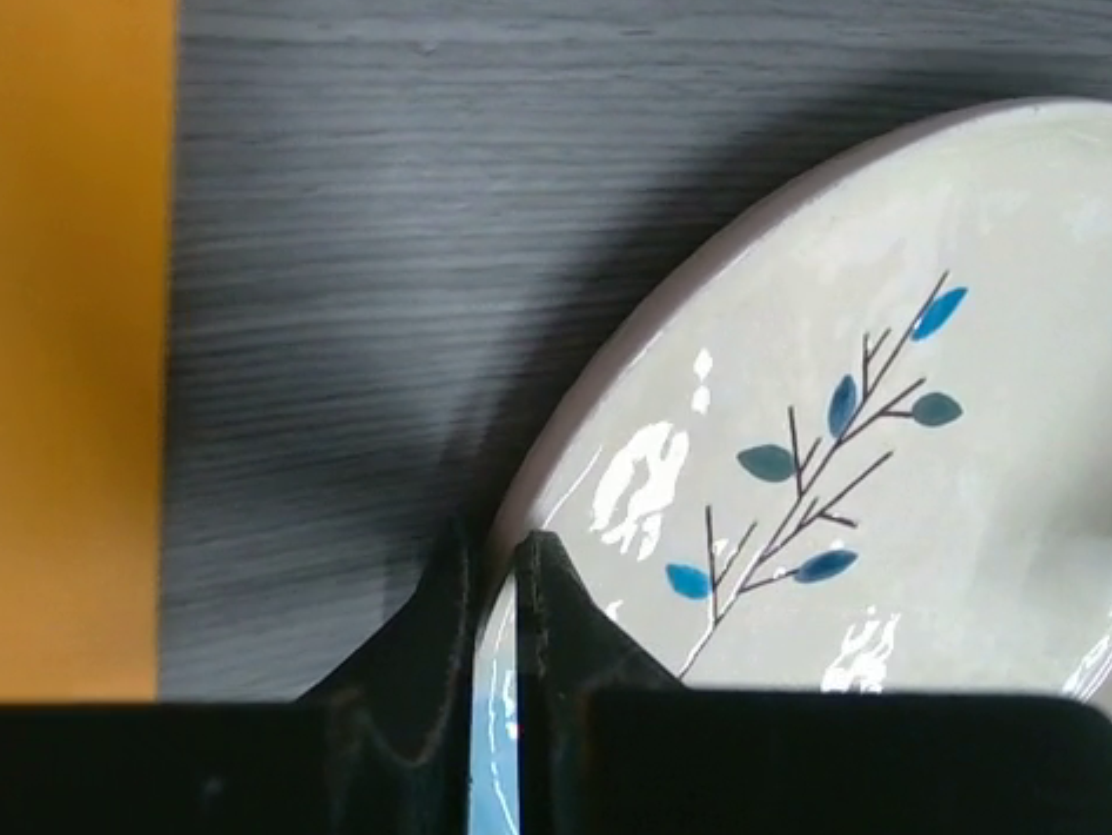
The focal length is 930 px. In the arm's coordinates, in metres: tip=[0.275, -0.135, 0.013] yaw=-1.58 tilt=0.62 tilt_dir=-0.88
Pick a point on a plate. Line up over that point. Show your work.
Plate: pixel (929, 433)
Going straight down, the gripper lands at: (488, 523)
Error right in the image ≈ 0.090 m
Error up in the image ≈ 0.000 m
Image right, in the arm's axes = (cos(yaw), sin(yaw)) = (cos(-1.58), sin(-1.58)) = (-0.009, -1.000)
Image up, in the arm's axes = (-sin(yaw), cos(yaw)) = (1.000, -0.009)
Move = error right × image right + error up × image up = 0.090 × (-0.009, -1.000) + 0.000 × (1.000, -0.009) = (-0.001, -0.090) m
Target = tip + move = (0.275, -0.135) + (-0.001, -0.090) = (0.274, -0.225) m
Length of the move = √((-0.001)² + (-0.090)²) = 0.090 m
Already lined up (within 0.02 m)? 0.090 ≥ 0.02, so no
